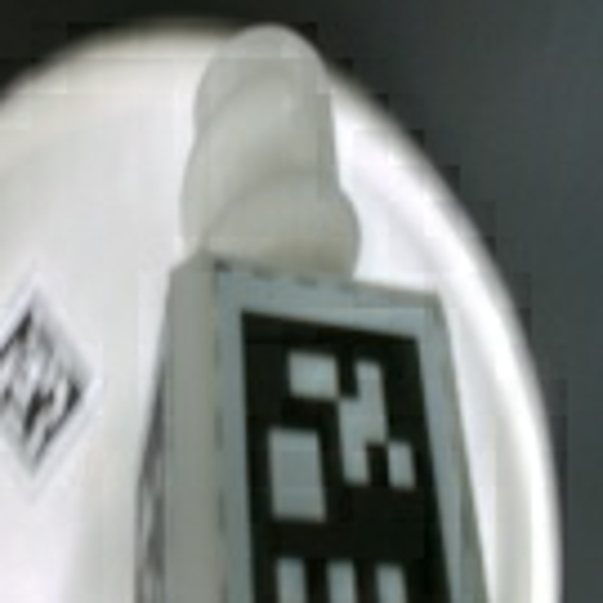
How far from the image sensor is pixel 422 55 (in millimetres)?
182

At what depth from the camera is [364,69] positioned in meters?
0.18

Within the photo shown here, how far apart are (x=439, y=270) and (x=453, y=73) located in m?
0.03

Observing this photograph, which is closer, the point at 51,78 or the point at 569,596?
the point at 51,78

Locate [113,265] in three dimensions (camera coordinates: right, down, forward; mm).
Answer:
(-48, -5, 176)

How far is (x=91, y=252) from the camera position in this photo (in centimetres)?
17.5

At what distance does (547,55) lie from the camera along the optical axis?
186 millimetres

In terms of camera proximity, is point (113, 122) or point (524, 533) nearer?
point (113, 122)

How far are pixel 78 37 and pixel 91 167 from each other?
0.02 m

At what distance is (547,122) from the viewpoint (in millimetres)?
190

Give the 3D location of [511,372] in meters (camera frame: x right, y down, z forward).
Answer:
(0.057, 0.011, 0.196)

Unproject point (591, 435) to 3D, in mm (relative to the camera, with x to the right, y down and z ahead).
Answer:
(85, 22, 213)

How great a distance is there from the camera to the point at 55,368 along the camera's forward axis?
0.18 metres

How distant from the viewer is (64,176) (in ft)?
0.56

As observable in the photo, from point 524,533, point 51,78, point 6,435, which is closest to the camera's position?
point 51,78

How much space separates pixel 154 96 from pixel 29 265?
0.04 meters

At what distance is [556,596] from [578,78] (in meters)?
0.08

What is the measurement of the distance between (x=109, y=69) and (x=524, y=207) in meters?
0.11

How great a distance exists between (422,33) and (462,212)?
3.0 centimetres

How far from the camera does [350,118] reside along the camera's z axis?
0.18m

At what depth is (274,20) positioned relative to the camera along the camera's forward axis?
17.5 centimetres

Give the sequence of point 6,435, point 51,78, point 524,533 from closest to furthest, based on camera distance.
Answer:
point 51,78 < point 6,435 < point 524,533

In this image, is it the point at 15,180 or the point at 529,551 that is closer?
the point at 15,180
